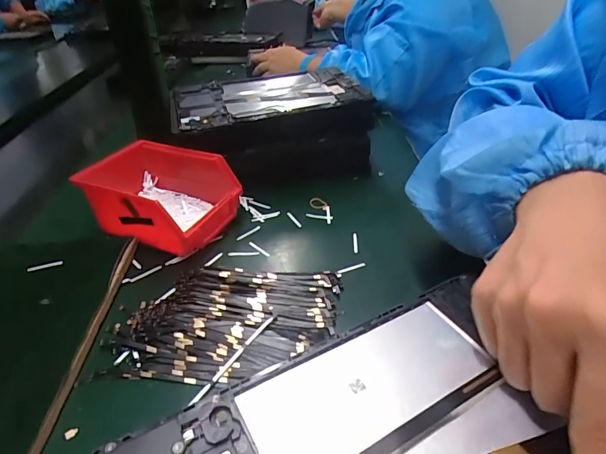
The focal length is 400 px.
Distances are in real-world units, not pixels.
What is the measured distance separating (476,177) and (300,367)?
15.0 centimetres

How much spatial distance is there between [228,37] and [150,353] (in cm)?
115.7

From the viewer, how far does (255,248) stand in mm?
419

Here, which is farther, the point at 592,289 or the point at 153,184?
the point at 153,184

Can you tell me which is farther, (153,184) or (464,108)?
(153,184)

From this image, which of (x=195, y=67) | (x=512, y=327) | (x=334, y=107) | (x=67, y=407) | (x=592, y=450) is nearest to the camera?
(x=592, y=450)

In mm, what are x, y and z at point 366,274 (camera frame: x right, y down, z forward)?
(61, 46, 391)

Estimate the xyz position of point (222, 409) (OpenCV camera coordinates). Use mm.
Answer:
(-38, 87, 189)

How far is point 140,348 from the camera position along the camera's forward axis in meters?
0.31

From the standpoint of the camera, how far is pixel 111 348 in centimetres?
31.6

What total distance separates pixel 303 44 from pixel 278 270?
110.9cm

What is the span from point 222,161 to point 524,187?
30.8cm

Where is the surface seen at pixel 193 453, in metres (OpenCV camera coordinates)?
(-0.048, 0.099, 0.174)

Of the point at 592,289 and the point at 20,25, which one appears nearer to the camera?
the point at 592,289

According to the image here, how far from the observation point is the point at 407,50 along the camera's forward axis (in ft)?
2.23

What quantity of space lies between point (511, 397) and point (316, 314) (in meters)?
0.16

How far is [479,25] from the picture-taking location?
0.71 metres

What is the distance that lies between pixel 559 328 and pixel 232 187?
1.149 ft

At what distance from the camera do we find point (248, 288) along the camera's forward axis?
1.210 feet

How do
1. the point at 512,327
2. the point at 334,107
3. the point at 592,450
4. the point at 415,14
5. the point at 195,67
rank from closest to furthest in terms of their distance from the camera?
the point at 592,450, the point at 512,327, the point at 334,107, the point at 415,14, the point at 195,67

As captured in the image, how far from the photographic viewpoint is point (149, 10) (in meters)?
0.52

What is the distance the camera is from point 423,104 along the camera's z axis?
0.75m

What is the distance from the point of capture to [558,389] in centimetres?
17.1
